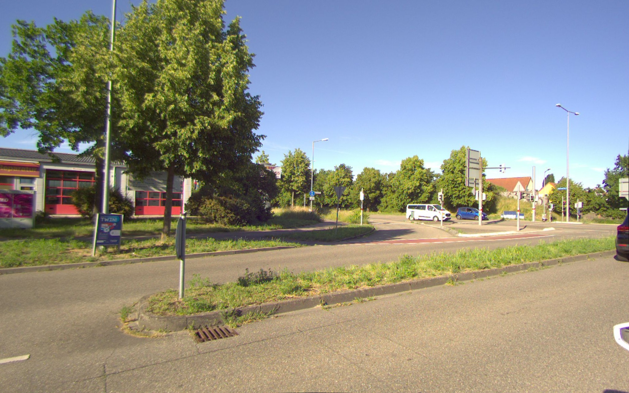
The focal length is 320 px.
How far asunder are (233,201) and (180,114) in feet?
34.7

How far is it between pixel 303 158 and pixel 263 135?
92.9 ft

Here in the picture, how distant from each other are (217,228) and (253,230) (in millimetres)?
1955

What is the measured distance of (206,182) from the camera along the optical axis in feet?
40.4

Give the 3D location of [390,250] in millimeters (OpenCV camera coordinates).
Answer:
(2623, 1766, 11520)

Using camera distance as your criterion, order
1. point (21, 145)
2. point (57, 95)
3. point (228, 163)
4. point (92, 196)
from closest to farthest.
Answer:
point (57, 95) → point (228, 163) → point (92, 196) → point (21, 145)

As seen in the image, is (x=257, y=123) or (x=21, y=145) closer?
(x=257, y=123)

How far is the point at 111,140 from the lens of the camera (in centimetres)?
1117

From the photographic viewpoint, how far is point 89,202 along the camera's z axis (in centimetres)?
1725

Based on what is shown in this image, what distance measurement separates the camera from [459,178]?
5734 centimetres

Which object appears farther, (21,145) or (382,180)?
(382,180)

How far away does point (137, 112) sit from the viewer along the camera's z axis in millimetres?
9690

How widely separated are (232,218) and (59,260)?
1169 centimetres

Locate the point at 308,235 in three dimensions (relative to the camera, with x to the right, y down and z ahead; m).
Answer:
(-0.46, 1.85, 16.73)

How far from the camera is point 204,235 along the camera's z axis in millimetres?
13643

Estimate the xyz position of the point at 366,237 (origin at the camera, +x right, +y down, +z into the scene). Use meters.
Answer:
(2.63, 1.98, 17.19)

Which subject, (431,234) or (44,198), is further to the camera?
(44,198)

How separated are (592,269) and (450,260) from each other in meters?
3.80

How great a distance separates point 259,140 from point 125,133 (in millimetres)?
4146

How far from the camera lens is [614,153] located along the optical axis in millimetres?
63219

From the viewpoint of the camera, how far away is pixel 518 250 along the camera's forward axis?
30.5 feet

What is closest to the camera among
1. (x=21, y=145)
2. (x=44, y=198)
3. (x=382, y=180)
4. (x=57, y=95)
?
(x=57, y=95)

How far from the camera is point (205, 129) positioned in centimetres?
997
